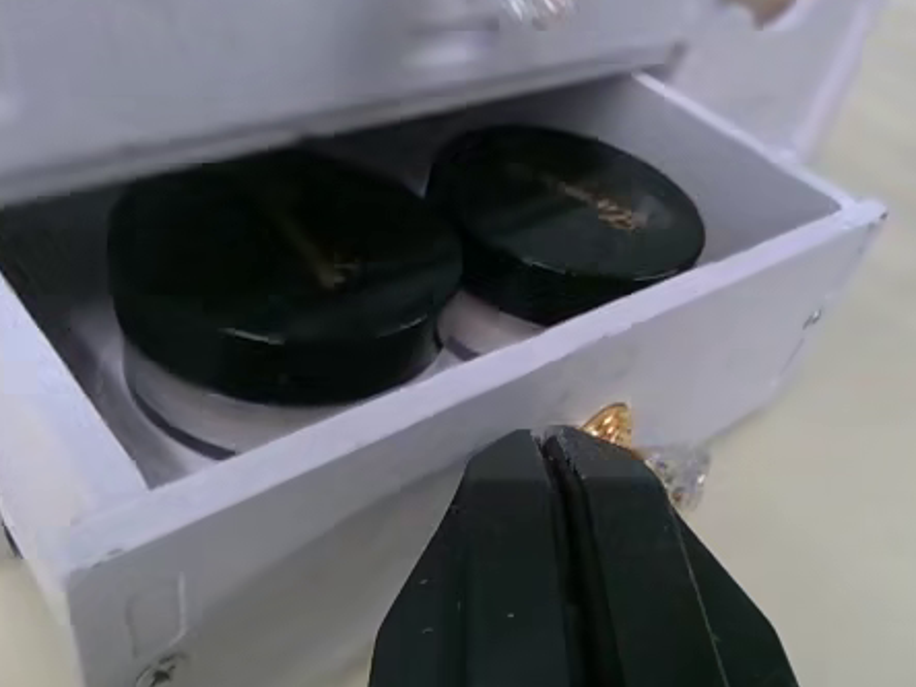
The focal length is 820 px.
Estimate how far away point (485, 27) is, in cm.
12.9
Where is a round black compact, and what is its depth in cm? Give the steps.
Location: (281, 279)
Edge pixels: (110, 277), (459, 277)
Size in pixels = 459 - 110 = 349 px
Actual size ≈ 4.9 cm
Distance from the camera = focal length × actual size / size in pixels = 820 × 4.9 / 349 = 11.5 cm
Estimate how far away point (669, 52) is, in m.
0.177
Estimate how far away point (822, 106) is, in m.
0.272
